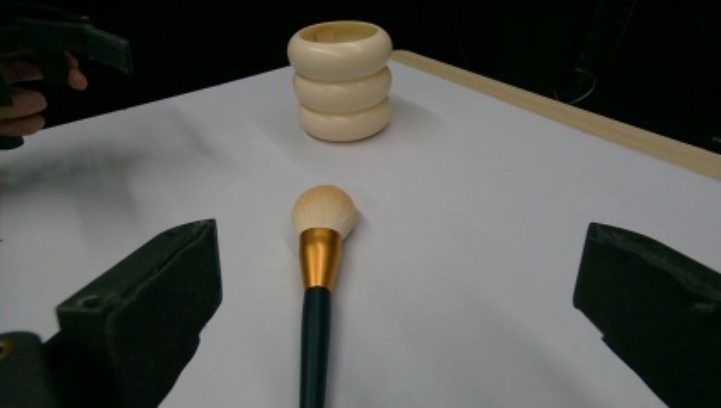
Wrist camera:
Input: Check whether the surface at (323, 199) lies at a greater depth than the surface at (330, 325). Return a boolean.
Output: true
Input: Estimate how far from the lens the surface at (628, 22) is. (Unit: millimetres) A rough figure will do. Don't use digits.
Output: one thousand four hundred forty-one millimetres
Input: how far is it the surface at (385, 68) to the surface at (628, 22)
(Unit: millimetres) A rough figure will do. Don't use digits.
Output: one thousand five hundred ninety-four millimetres
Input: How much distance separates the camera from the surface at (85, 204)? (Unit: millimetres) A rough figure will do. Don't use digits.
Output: three hundred twenty-six millimetres
